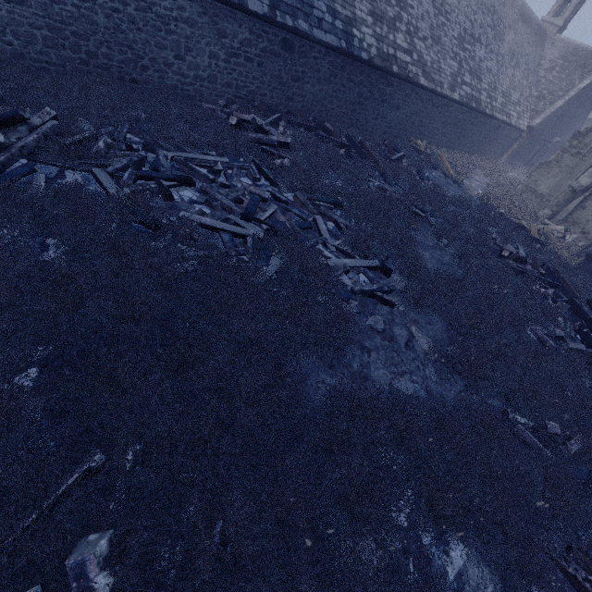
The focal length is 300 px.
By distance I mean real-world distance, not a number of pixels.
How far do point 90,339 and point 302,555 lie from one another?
10.1 ft

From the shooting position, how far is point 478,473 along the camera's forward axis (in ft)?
12.8

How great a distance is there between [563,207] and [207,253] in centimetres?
1837

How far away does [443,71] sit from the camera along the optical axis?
1497 centimetres

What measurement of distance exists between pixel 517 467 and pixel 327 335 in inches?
129

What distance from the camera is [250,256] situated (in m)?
5.38

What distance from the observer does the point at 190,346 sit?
3709 mm

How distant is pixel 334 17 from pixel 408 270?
9.64m

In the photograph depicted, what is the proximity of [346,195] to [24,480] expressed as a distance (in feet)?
29.6

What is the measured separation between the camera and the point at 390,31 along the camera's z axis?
1219 centimetres

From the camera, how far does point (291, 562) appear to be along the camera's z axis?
265 centimetres

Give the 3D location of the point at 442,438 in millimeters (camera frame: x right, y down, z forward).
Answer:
(2072, 2020, 4184)

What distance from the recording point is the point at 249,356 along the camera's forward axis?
12.7 ft

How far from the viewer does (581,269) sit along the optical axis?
1193 centimetres

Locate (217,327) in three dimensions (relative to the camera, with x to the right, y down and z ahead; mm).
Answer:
(-999, 408, 3783)

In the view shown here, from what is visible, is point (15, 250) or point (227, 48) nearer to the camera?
point (15, 250)

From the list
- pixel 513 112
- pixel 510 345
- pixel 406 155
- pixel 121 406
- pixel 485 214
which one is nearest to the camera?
pixel 121 406

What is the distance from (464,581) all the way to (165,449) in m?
3.59

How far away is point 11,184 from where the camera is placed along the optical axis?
4.42 meters

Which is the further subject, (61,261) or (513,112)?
(513,112)

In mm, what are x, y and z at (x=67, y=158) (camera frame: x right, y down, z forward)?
(-4183, -2520, 5430)

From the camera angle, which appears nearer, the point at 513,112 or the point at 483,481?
the point at 483,481

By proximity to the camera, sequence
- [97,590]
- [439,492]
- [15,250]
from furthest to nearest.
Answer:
1. [15,250]
2. [439,492]
3. [97,590]
